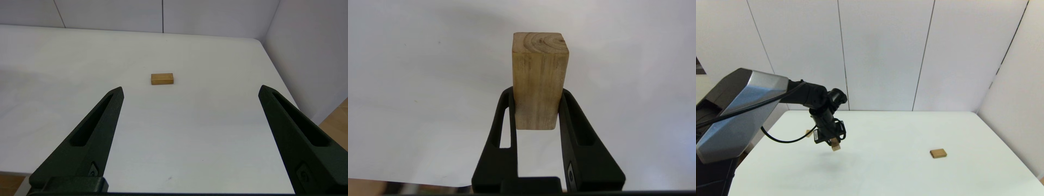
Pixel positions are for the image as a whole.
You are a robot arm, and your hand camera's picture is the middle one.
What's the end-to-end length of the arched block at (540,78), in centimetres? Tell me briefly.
Taking its longest dimension, the arched block at (540,78) measures about 6.3 centimetres.
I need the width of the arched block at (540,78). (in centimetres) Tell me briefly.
In reality, the arched block at (540,78) is 2.9 centimetres wide.
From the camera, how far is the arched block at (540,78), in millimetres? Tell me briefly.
Measured from the camera, the arched block at (540,78) is 97 millimetres away.
